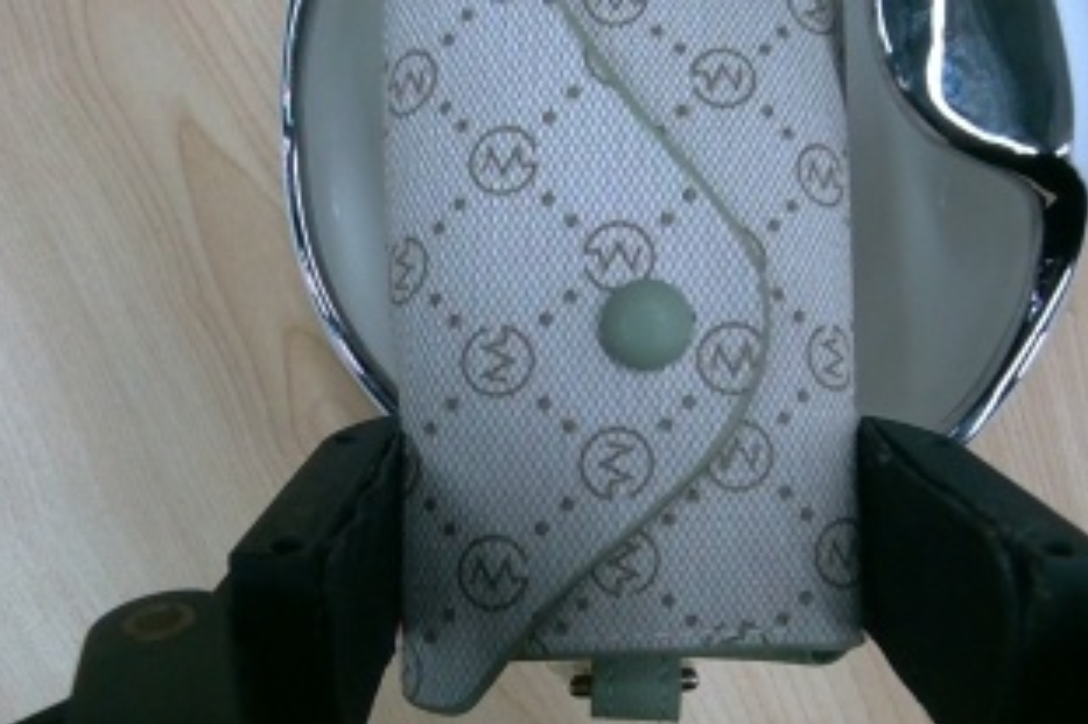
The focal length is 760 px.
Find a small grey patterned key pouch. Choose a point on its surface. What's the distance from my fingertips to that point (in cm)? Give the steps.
Where the fingertips would meet: pixel (625, 463), depth ≈ 11.2 cm
Small grey patterned key pouch: pixel (620, 330), depth ≈ 8.2 cm
Ahead = object depth − fingertip depth = 8.2 − 11.2 = -3.0 cm
Right of the fingertips ≈ -0.3 cm
Down from the fingertips ≈ -1.6 cm
Distance = √(ahead² + right² + down²) = √((-3.0)² + (-0.3)² + (-1.6)²) = 3.4 cm
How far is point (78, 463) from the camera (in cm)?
19.3
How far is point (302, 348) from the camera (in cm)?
19.9
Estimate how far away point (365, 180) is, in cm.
12.9
